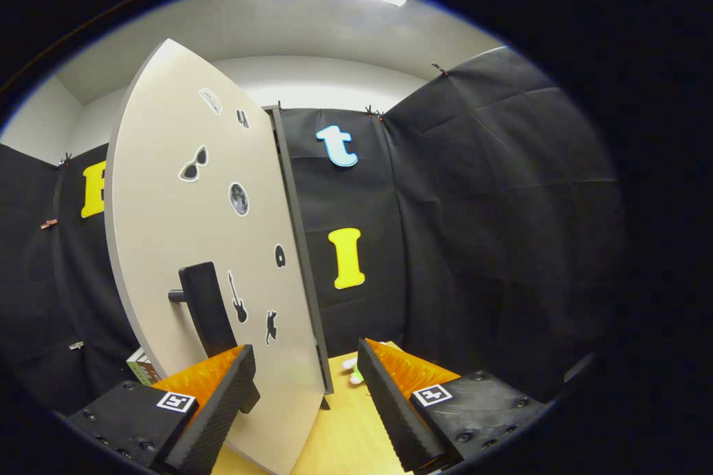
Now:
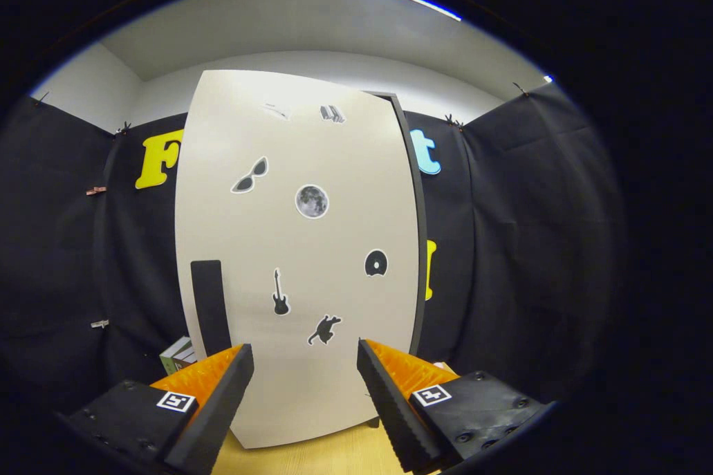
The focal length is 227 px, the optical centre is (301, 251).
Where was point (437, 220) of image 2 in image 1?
[358, 208]
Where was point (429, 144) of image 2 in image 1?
[345, 138]
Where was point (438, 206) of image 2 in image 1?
[358, 195]
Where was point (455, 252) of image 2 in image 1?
[382, 235]
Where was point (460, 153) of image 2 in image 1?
[379, 141]
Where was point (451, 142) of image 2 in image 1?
[371, 131]
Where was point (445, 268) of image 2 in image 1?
[375, 252]
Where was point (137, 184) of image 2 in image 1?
[83, 214]
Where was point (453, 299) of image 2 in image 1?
[390, 280]
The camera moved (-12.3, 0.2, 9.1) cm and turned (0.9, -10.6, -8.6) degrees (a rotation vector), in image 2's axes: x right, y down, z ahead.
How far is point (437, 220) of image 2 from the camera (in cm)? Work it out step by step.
Same point in image 1: (358, 208)
Lens distortion: too large to triangulate
Depth by eye ≈ 87.8 cm
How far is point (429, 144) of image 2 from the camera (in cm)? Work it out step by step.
Same point in image 1: (345, 138)
Lens distortion: too large to triangulate
Depth by eye ≈ 85.1 cm
